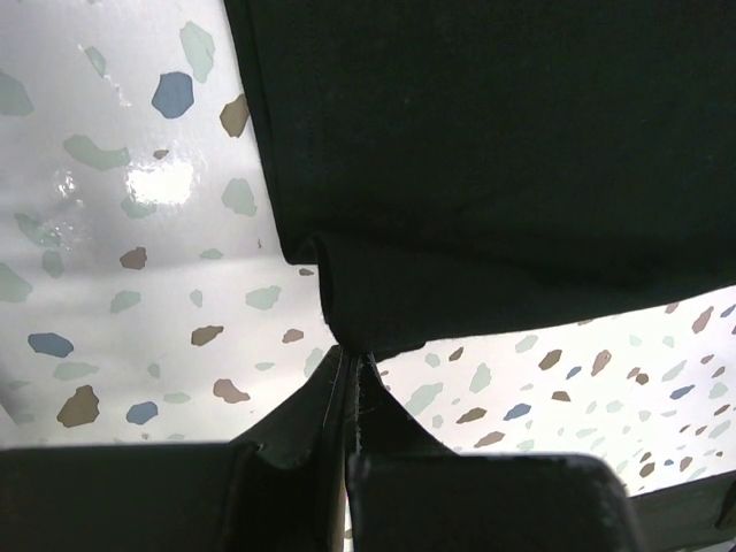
> Report the depth value at the surface at 133,216. Report lengths in cm. Just the number.
16.3
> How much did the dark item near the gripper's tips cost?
The photo doesn't show what it cost, so I can't tell.
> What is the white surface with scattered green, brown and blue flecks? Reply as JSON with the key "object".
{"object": "terrazzo-patterned surface"}
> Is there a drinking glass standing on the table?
No, there is no drinking glass in view.
